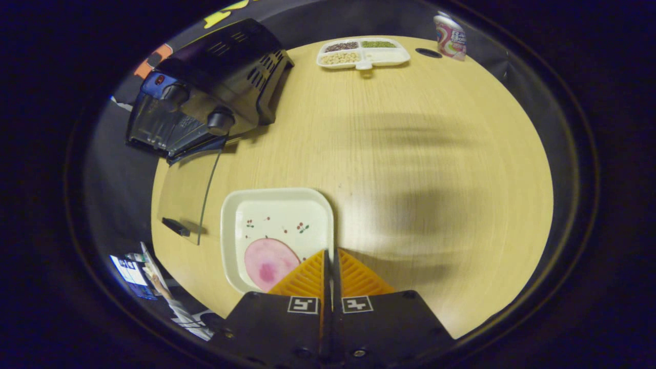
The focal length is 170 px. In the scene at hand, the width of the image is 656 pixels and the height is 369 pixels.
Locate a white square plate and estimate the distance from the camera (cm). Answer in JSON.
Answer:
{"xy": [279, 215], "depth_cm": 16.7}

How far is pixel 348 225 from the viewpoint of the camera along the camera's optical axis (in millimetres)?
150

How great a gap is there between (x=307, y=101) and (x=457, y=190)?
22.3 centimetres

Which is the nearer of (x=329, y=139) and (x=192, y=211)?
(x=329, y=139)

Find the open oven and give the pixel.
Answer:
(205, 87)

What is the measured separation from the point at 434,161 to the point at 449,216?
63 millimetres

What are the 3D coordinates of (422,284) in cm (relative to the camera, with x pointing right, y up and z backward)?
(9.0, -10.6, -11.4)

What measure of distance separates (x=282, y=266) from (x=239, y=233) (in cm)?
7.6

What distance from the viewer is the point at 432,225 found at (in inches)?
5.00

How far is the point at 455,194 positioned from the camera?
0.13 meters

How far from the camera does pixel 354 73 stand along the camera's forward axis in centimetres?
19.1

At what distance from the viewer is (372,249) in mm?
138

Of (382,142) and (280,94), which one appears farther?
(280,94)

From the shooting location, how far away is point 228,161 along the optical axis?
220 mm

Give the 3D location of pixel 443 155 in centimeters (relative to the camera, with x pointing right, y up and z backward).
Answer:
(11.7, 3.9, -13.7)

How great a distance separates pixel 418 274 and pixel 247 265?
189mm

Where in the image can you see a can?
[450, 36]

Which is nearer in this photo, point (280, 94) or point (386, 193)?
point (386, 193)

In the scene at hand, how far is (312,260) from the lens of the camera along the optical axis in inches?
4.81

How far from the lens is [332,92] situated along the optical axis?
192 mm
